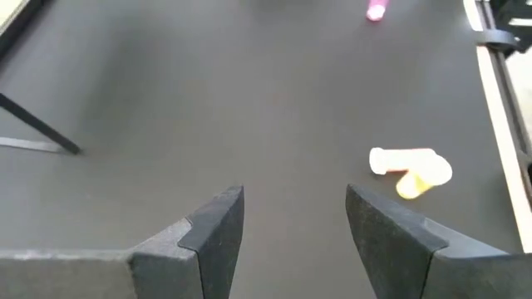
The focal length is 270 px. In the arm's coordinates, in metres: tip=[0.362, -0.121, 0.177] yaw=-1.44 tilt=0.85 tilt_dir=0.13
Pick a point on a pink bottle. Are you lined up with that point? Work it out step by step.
Pink bottle: pixel (376, 15)
Going straight down, the gripper lands at: (279, 258)
Error right in the picture ≈ 0.153 m
Error up in the picture ≈ 0.340 m
Picture right, in the arm's axes = (cos(yaw), sin(yaw)) = (cos(-1.44), sin(-1.44)) = (0.130, -0.991)
Picture up, in the arm's axes = (-sin(yaw), cos(yaw)) = (0.991, 0.130)
Move = error right × picture right + error up × picture up = 0.153 × (0.130, -0.991) + 0.340 × (0.991, 0.130) = (0.357, -0.107) m
Target = tip + move = (0.362, -0.121) + (0.357, -0.107) = (0.719, -0.228) m
Length of the move = √(0.357² + (-0.107)²) = 0.373 m
Lined up (within 0.02 m)? 0.373 ≥ 0.02, so no
